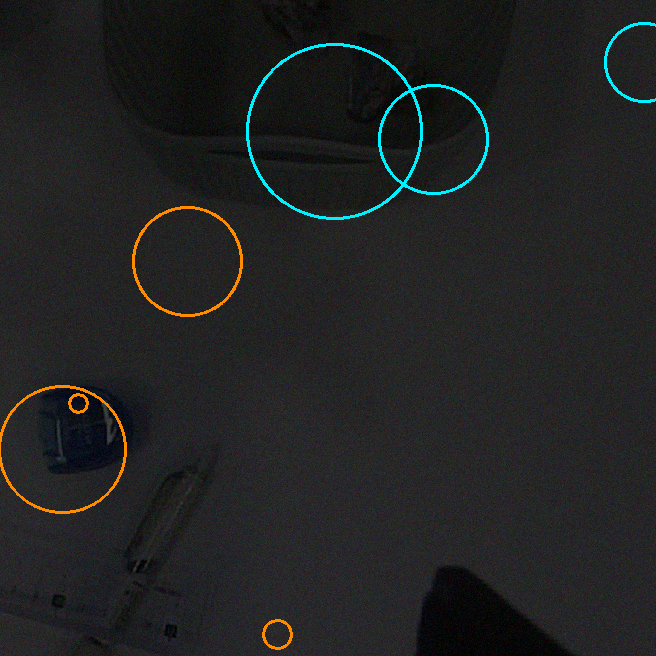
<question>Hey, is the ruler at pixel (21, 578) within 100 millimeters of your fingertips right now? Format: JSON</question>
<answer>{"result": false}</answer>
